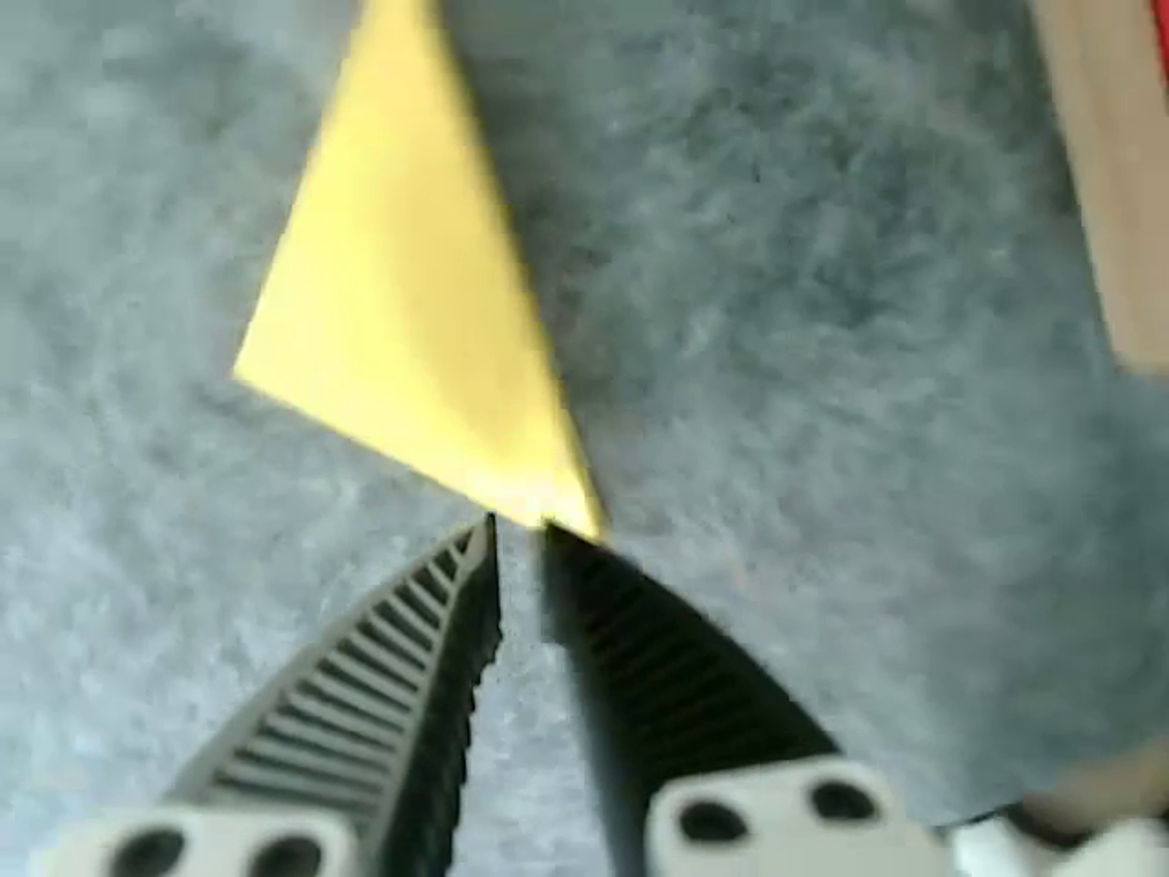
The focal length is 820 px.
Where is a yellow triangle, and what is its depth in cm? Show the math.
Pixel: (395, 327)
Endpoints: (241, 347), (516, 258)
Apparent span = √((516 − 241)² + (347 − 258)²) = 289 px
True span ≈ 4.8 cm
Distance from the camera = focal length × true span / apparent span = 820 × 4.8 / 289 = 13.6 cm
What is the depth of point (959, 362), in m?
0.13
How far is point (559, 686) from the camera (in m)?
0.16
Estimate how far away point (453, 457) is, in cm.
14.2
